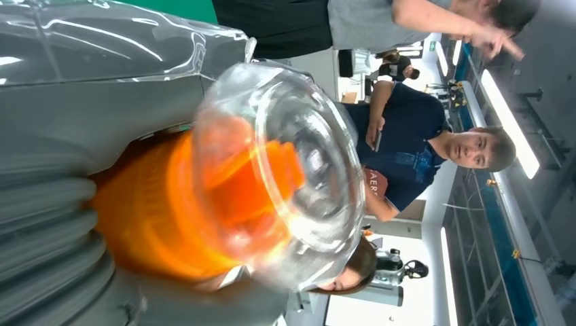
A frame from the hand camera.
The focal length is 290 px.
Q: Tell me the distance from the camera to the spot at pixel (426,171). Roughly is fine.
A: About 1.3 meters
